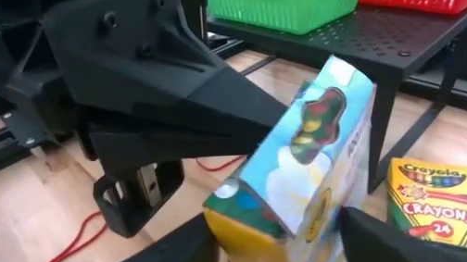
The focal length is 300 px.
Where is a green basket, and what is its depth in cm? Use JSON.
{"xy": [295, 16], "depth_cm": 25.1}
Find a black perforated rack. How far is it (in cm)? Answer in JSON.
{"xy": [387, 40], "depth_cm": 24.3}
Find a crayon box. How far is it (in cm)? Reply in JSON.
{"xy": [437, 209], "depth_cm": 24.7}
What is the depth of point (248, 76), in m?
0.526
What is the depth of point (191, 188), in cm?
33.0
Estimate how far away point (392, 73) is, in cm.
21.3
